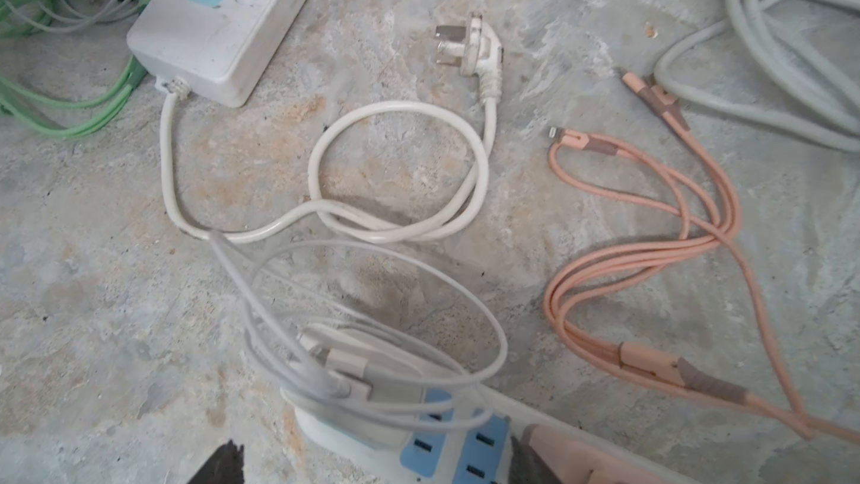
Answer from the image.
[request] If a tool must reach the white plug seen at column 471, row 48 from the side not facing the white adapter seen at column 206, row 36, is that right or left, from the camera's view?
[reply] Right
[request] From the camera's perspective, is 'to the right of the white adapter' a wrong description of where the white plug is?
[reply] No
